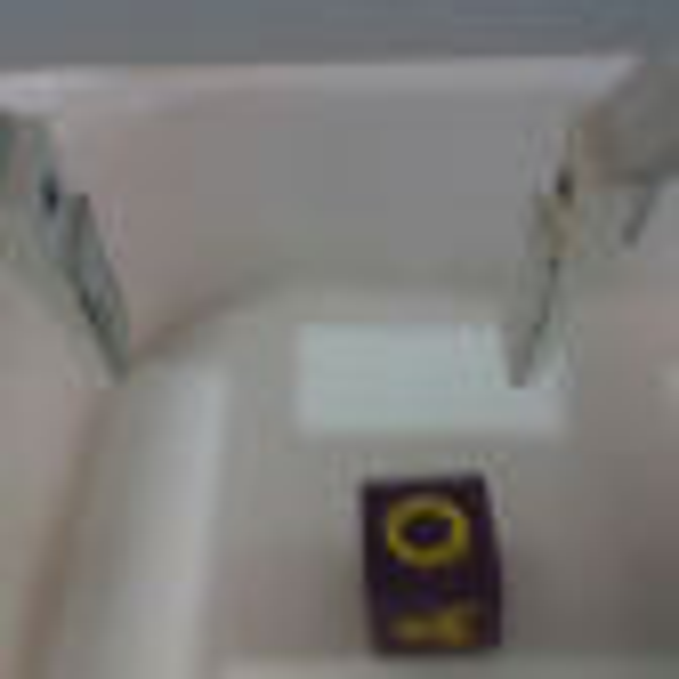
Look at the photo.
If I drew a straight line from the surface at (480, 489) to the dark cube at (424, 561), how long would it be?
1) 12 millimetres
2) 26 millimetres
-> 2
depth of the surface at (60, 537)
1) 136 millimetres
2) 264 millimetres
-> 2
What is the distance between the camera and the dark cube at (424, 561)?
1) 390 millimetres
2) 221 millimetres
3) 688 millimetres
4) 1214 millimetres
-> 2
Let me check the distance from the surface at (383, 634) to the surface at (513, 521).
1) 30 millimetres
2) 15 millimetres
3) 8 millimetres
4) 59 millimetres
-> 4
